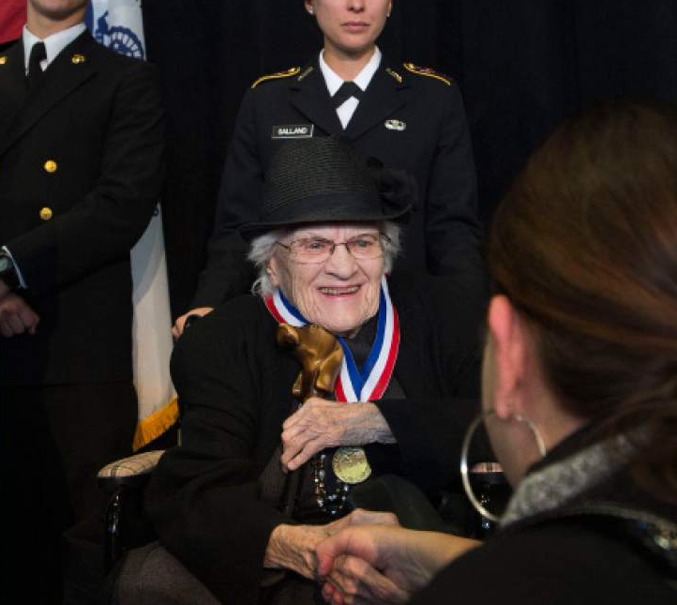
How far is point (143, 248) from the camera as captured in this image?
9.83 ft

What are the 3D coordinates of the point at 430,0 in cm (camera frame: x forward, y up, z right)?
(304, 84, 26)

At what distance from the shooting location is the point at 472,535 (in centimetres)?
177

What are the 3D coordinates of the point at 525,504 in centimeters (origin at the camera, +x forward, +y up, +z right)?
(80, -15, 14)

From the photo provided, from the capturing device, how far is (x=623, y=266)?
2.46 ft

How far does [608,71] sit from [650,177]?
7.51ft

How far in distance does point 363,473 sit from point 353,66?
1.19 meters

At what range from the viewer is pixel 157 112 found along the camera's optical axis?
2.73 meters

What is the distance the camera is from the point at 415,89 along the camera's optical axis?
266 centimetres

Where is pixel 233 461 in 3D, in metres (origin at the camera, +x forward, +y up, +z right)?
(1.85, -0.27, -0.18)

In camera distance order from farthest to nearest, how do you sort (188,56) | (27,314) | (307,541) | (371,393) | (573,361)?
1. (188,56)
2. (27,314)
3. (371,393)
4. (307,541)
5. (573,361)

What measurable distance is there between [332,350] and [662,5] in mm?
1454

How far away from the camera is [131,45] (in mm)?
3032

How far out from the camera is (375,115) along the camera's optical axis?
8.62ft

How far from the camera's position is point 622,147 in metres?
0.80

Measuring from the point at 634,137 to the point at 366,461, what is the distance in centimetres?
118

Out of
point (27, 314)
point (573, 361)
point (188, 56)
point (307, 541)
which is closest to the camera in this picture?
point (573, 361)

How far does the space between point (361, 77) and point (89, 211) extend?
736 millimetres

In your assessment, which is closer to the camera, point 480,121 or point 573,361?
point 573,361

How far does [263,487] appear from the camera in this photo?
1917 mm

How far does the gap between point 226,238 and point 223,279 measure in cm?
14

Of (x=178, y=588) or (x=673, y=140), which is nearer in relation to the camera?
(x=673, y=140)

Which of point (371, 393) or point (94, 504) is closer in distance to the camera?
point (371, 393)
